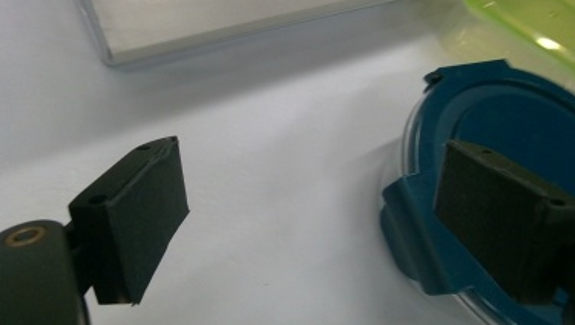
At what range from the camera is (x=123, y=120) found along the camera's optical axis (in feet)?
0.638

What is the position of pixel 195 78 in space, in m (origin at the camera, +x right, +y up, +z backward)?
(-0.060, 0.055, -0.218)

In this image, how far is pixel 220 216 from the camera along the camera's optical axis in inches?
7.27

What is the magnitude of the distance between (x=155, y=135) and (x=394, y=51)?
200 mm

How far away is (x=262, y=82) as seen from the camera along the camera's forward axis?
0.755 feet

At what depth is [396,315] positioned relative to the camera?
18.5 cm

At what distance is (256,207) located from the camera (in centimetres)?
19.2

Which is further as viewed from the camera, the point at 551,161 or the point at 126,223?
the point at 551,161

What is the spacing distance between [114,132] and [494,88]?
213mm

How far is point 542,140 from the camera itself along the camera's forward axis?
17.3 cm

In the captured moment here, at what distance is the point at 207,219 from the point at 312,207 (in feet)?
0.201

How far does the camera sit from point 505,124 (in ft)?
0.560

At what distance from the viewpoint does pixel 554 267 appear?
70 millimetres

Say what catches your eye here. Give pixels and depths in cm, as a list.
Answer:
- blue lid [515, 120]: 17.3 cm

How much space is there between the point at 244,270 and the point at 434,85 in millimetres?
139

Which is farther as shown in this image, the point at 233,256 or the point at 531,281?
the point at 233,256

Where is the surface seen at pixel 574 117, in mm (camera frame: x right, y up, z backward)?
(161, 25, -185)

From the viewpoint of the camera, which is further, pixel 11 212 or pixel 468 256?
pixel 11 212
